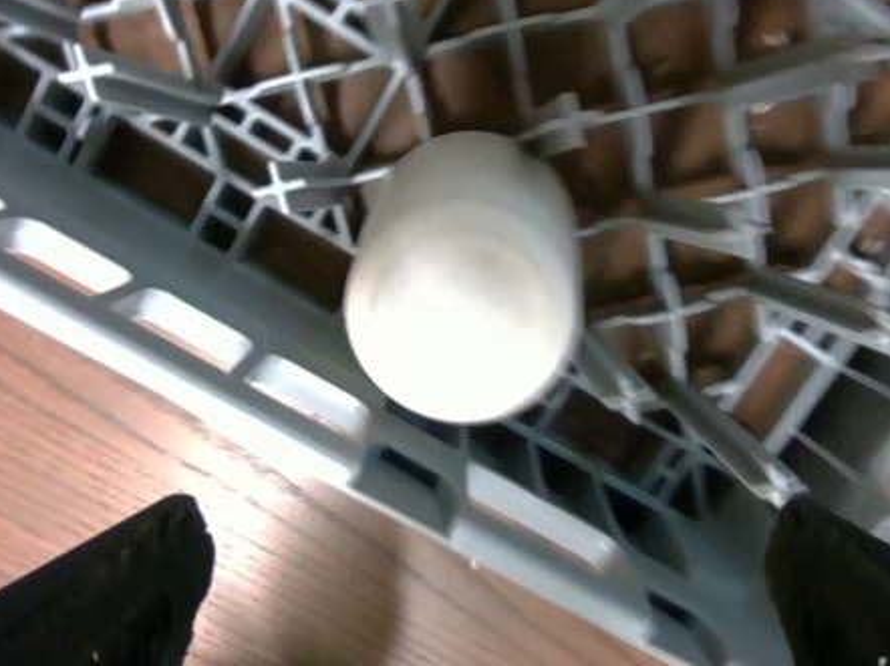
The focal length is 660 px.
Q: please estimate depth for the white cup
Tell me briefly.
A: Roughly 15.3 centimetres.
Q: alignment move for the white cup? Tell me briefly.
A: Move 0.3 centimetres to the left and 0.8 centimetres up to align with the white cup.
